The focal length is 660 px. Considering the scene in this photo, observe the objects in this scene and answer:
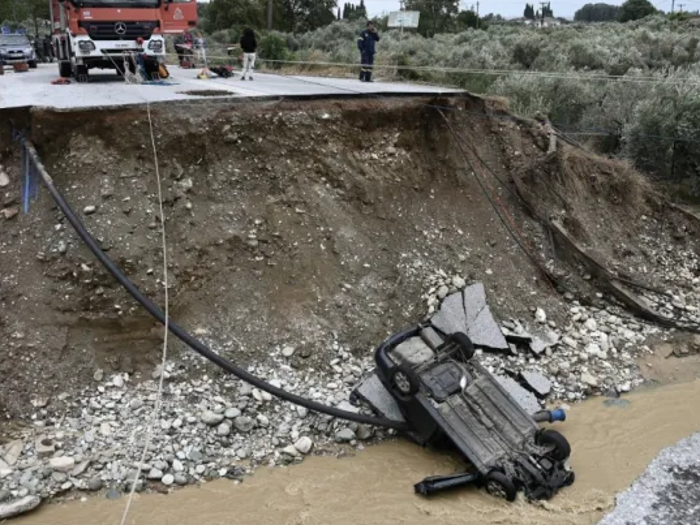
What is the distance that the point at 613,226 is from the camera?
1080cm

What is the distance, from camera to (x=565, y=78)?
1496 cm

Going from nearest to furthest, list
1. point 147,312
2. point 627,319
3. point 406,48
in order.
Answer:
point 147,312, point 627,319, point 406,48

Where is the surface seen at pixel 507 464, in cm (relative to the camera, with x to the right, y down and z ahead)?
(150, 191, 618)

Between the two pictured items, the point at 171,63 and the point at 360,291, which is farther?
the point at 171,63

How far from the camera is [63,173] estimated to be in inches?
325

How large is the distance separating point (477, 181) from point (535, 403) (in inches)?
163

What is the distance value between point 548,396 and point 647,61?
699 inches

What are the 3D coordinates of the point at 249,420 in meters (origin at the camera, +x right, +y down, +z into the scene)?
(-1.06, 1.69, 7.16)

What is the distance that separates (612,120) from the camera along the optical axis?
14151 millimetres

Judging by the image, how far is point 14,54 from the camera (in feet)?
83.0

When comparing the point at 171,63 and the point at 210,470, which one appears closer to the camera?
the point at 210,470

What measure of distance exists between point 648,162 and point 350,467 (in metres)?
9.98

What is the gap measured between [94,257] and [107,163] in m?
1.31

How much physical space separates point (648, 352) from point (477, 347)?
8.44 feet

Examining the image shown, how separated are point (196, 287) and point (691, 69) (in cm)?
1588

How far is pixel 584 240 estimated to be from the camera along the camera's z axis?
10.3m

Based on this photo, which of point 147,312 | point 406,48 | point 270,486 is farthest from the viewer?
point 406,48

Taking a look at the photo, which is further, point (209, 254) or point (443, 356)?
point (209, 254)

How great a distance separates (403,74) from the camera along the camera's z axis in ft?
58.1

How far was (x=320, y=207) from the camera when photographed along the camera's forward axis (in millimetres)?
9130

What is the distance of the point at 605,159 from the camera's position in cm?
1148

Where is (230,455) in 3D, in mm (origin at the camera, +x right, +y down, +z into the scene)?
(-1203, 1952, 6783)
